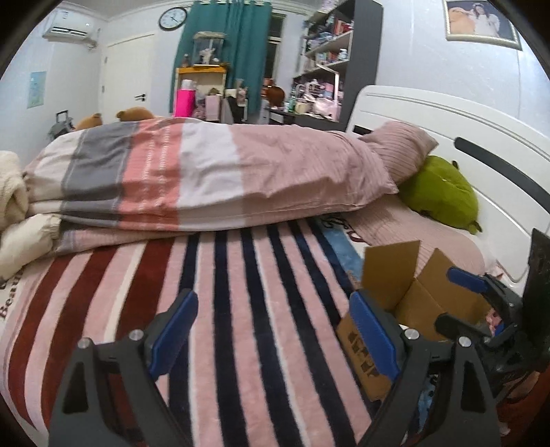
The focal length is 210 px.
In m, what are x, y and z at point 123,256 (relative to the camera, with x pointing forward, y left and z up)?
(0.397, 0.350, -0.055)

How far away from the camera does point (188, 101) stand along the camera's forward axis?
6.391 feet

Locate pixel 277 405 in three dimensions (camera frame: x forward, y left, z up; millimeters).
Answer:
(216, -4, -236)

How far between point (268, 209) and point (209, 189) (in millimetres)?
153

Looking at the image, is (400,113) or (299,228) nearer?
(299,228)

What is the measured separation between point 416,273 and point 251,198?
16.96 inches

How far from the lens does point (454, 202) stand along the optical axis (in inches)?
18.80

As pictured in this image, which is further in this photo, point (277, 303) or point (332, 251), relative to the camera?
point (332, 251)

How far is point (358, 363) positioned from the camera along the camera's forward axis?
262 millimetres

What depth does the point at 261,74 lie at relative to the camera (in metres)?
2.14

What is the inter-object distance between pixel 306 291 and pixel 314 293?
0.02 meters

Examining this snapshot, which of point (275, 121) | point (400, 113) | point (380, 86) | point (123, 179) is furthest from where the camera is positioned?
point (275, 121)

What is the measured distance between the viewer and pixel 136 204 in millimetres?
421

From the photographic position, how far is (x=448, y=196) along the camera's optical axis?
19.34 inches

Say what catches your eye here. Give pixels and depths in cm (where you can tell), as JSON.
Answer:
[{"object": "pink pillow", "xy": [398, 148], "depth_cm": 52.1}, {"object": "white headboard", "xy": [447, 123]}, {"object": "green plush", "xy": [443, 192], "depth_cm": 50.4}, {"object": "folded striped quilt", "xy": [192, 175], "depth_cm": 47.6}, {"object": "box", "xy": [422, 295], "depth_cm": 28.8}]

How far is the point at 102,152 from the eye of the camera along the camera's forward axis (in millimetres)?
404

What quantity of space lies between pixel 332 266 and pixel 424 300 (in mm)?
234

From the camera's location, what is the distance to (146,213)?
42.9 centimetres
